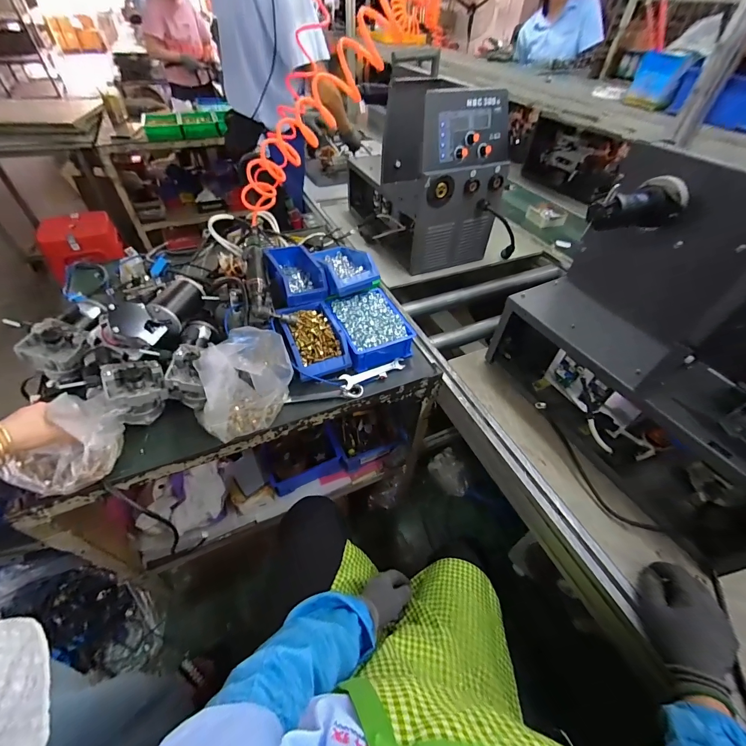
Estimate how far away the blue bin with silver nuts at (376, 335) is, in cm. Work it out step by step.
Edges: (360, 293), (388, 363)
True size parallel to the image plane ≈ 17.6 cm
Size in pixels = √((388 − 360)² + (363 − 293)²) = 75 px
Focal length ≈ 340 px
Depth = focal length × true size ÷ size in pixels = 340 × 17.6 ÷ 75 = 79.8 cm
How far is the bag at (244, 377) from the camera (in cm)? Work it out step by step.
Edges: (244, 327), (244, 436)
True size parallel to the image plane ≈ 19.2 cm
Size in pixels = 436 − 327 = 109 px
Depth = focal length × true size ÷ size in pixels = 340 × 19.2 ÷ 109 = 59.9 cm
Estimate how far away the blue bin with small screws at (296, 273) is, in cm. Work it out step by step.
Edges: (268, 277), (326, 277)
True size parallel to the image plane ≈ 13.4 cm
Size in pixels = 326 − 268 = 58 px
Depth = focal length × true size ÷ size in pixels = 340 × 13.4 ÷ 58 = 78.6 cm
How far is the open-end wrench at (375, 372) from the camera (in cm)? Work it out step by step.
Edges: (340, 385), (404, 367)
True size parallel to the image plane ≈ 14.5 cm
Size in pixels = √((404 − 340)² + (385 − 367)²) = 66 px
Depth = focal length × true size ÷ size in pixels = 340 × 14.5 ÷ 66 = 74.7 cm
